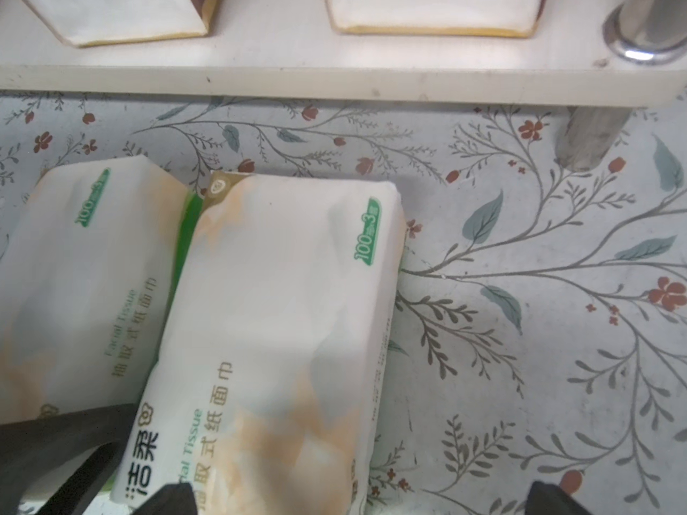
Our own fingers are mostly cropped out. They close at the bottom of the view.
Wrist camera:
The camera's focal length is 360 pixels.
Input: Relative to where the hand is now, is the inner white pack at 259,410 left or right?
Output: left
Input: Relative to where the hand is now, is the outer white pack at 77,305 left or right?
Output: left
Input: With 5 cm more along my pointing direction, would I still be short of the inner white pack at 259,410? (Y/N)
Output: N
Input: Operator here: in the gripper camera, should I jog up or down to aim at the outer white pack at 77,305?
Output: up
